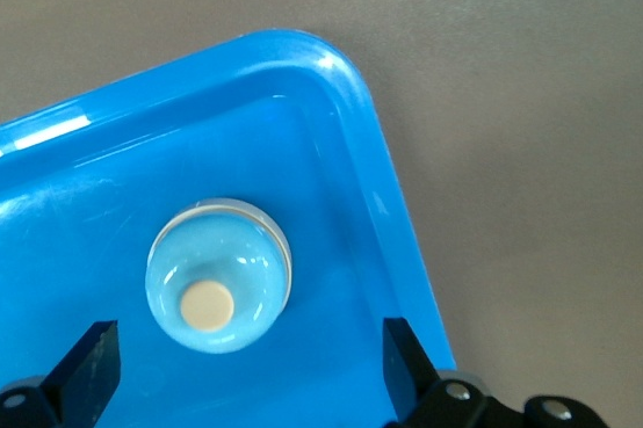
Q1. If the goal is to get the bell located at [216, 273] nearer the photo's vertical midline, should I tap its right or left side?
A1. left

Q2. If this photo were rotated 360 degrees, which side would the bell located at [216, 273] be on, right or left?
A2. left

